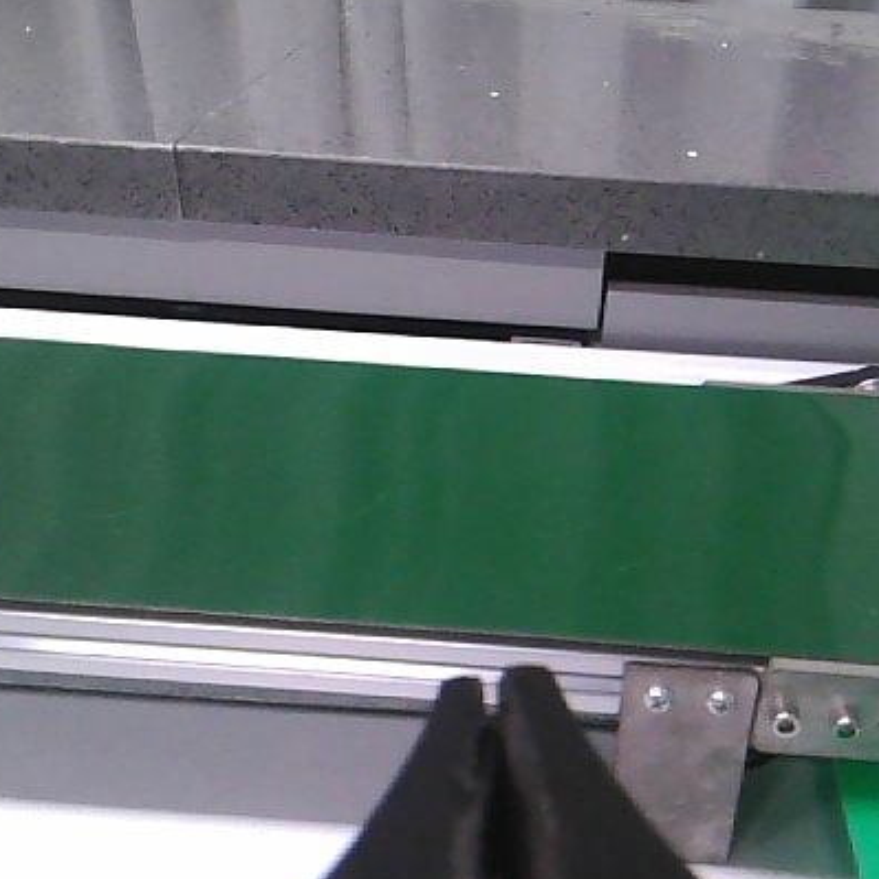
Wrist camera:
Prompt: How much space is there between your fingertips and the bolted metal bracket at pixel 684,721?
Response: 0.17 m

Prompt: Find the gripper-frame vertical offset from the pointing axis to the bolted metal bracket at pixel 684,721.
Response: 0.09 m down

